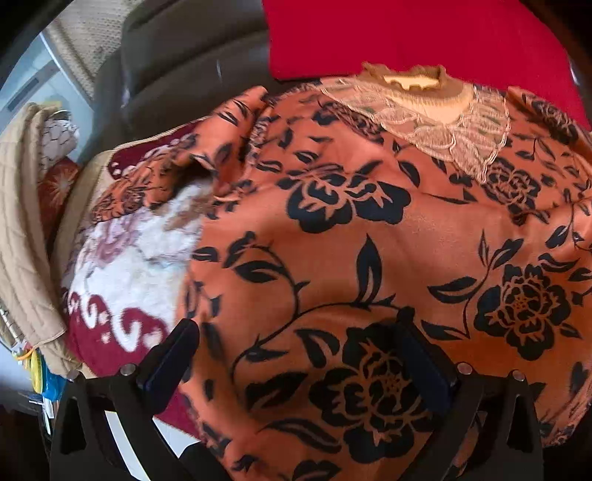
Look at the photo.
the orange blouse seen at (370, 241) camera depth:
10.7 centimetres.
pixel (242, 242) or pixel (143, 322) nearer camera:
Pixel (242, 242).
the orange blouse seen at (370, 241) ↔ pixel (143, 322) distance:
20.4 centimetres.
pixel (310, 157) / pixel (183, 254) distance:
13.9 centimetres.
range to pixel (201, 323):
11.4 centimetres.
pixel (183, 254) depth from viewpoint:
18.9 centimetres.
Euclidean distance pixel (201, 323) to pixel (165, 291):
9.0 centimetres.
